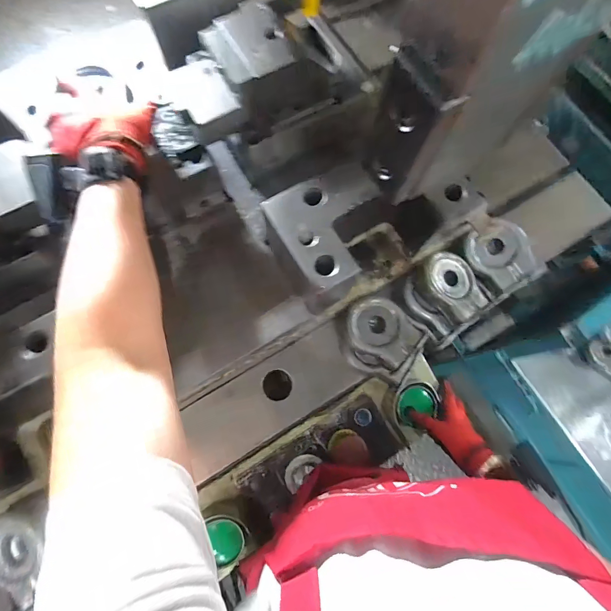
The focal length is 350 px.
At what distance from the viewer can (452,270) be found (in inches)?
23.12

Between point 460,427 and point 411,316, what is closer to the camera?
point 460,427

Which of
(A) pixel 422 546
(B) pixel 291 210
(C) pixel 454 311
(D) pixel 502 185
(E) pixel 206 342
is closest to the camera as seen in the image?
(A) pixel 422 546

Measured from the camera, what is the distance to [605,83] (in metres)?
1.303

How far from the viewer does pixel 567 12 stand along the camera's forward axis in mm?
167

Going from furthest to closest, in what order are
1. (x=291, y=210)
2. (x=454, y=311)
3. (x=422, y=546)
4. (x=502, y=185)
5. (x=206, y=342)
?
1. (x=502, y=185)
2. (x=454, y=311)
3. (x=206, y=342)
4. (x=291, y=210)
5. (x=422, y=546)

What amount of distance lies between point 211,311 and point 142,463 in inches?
12.49

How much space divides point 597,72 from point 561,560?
1.757 meters

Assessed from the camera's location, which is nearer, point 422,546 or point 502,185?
point 422,546

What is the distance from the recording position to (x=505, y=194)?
75.6 centimetres

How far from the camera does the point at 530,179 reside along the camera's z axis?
0.723 m

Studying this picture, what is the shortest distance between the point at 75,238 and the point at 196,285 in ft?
0.715

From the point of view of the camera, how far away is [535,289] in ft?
5.042

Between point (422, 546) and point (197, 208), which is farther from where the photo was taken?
point (197, 208)

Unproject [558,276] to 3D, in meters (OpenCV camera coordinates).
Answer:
(1.034, -0.120, 1.432)

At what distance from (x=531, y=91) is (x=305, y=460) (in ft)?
1.770

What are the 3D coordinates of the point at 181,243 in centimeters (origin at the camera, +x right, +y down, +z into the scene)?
(-17.6, -8.8, 49.8)

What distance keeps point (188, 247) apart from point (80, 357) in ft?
0.961

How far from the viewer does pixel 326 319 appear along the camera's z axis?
58.3 cm

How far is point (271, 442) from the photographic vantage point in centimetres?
57.3

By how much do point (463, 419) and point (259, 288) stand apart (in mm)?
379

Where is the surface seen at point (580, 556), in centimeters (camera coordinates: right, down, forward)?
(18.8, 17.1, 23.9)

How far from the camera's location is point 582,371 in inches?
39.60
